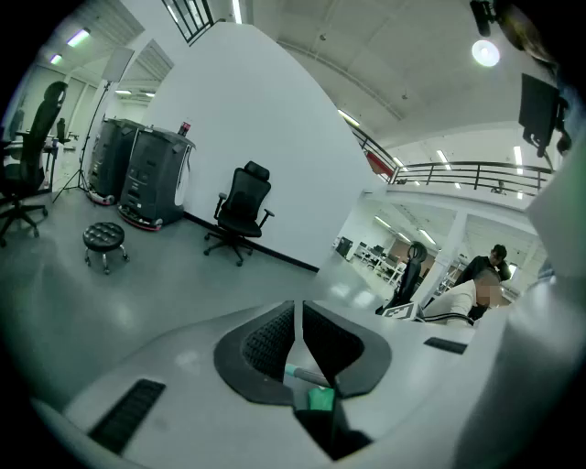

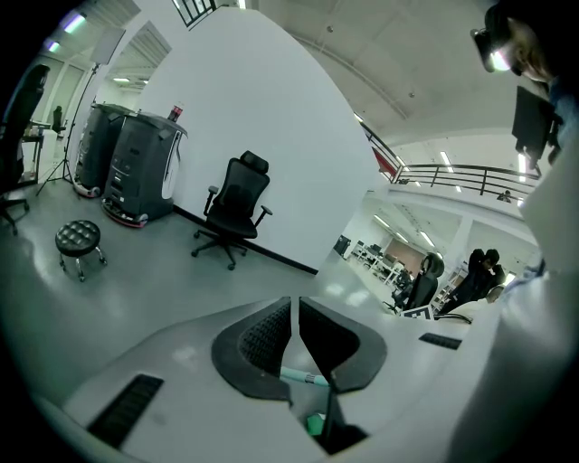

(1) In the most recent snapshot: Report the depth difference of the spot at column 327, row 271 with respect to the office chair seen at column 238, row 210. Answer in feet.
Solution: 4.1 feet.
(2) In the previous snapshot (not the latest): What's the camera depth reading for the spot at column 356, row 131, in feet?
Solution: 10.4 feet.
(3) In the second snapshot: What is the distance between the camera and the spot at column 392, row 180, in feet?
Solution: 11.5 feet.
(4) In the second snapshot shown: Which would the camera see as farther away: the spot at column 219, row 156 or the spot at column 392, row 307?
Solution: The spot at column 392, row 307.
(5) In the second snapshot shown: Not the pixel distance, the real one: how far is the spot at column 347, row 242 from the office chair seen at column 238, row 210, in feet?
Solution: 15.0 feet.
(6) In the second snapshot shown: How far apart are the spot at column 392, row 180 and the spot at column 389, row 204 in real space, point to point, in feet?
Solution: 3.2 feet.
